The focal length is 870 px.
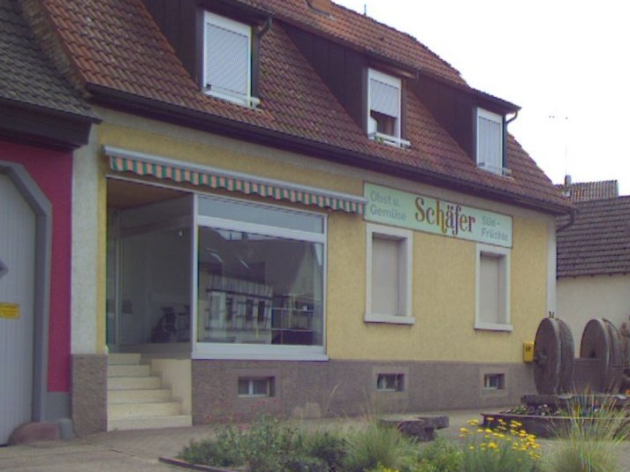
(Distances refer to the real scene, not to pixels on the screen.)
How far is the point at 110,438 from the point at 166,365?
267cm

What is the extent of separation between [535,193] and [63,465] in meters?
13.7

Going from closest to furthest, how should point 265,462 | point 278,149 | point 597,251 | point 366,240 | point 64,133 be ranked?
point 265,462 → point 64,133 → point 278,149 → point 366,240 → point 597,251

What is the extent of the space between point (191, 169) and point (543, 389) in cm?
672

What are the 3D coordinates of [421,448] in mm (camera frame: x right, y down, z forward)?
(1271, 2442, 10184)

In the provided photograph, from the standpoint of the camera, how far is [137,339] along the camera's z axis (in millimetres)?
17946

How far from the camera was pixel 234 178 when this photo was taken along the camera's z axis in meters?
14.6

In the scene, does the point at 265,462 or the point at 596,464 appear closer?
the point at 596,464

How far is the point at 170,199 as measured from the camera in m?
16.3

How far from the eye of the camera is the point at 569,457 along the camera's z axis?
26.9 feet

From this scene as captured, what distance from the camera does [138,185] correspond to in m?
14.1

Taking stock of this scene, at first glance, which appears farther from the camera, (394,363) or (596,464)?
(394,363)

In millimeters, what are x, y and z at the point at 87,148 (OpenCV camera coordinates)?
(-3277, -1185, 13022)

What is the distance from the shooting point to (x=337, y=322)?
16202 mm

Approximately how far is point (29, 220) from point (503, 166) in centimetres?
1151

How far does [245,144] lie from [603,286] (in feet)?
59.3

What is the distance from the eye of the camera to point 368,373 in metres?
16.5

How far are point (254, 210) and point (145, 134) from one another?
3.26 metres

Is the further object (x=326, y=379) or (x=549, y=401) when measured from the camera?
(x=326, y=379)

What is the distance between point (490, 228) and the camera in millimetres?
19691

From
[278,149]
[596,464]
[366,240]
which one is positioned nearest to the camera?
[596,464]

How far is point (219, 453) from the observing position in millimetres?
9764

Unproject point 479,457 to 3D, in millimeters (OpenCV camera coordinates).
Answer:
(1587, 2048, 8161)
